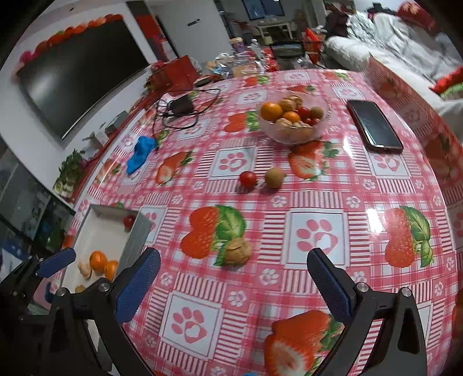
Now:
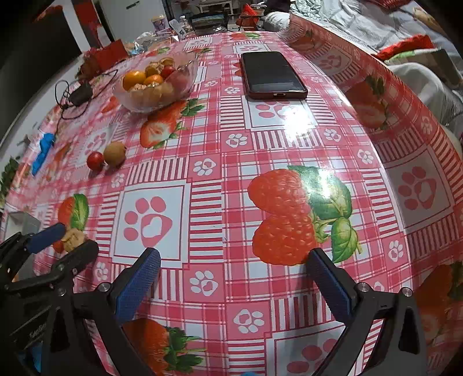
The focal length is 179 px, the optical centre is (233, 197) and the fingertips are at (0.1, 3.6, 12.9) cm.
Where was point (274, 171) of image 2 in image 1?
[393, 209]
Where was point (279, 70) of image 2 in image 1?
[382, 124]
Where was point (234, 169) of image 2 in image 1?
[371, 206]
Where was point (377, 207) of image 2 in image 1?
[442, 235]
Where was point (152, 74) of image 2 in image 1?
[289, 110]
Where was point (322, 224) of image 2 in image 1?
[416, 244]
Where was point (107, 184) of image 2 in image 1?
[267, 203]
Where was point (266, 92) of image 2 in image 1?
[380, 146]
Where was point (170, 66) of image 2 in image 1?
[301, 105]
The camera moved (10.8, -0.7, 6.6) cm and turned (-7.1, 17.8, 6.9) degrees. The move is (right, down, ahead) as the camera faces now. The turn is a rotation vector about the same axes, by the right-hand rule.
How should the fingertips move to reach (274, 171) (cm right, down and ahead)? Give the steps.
Match in image 1: (393, 209)
Lens distortion: too large to triangulate
Estimated depth ≈ 14.2 cm
Right of the camera ≈ 3.4 cm
Down from the camera ≈ -2.1 cm
From the fingertips = (right, down, depth) - fingertips = (3.4, -2.1, 14.2) - (0.1, 3.6, 12.9) = (3.3, -5.7, 1.3) cm
Would closing now pinch that exact spot? no
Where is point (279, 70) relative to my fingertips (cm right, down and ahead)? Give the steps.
Match in image 1: (382, 124)
Lens distortion: too large to triangulate
Estimated depth ≈ 20.3 cm
Right of the camera ≈ 6.7 cm
Down from the camera ≈ -18.4 cm
From the fingertips = (right, down, depth) - fingertips = (6.7, -18.4, 20.3) - (0.1, 3.6, 12.9) = (6.6, -22.0, 7.4) cm
Would closing now pinch that exact spot? no
